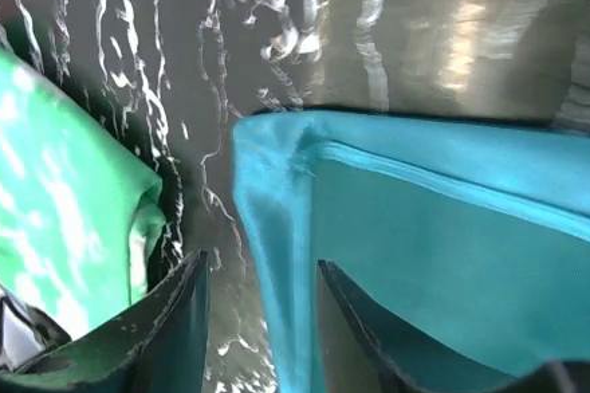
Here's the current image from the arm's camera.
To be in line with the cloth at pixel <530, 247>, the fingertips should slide 9.9 centimetres to the right.
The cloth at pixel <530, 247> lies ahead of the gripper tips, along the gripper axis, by 2.8 centimetres.
